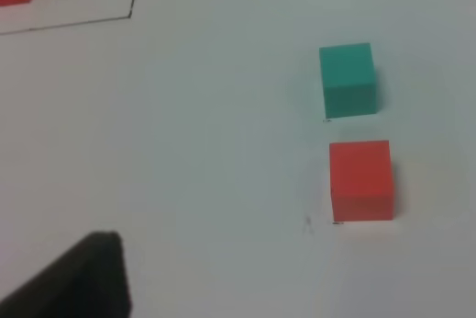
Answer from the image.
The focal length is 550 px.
Horizontal side of the fingertips where the red block at (x=361, y=176) appears: right
With respect to the teal cube at (x=349, y=82), the fingertips show up on the left side of the frame.
For the teal cube at (x=349, y=82) versus the red block at (x=361, y=176) in the camera frame, the vertical direction is up.
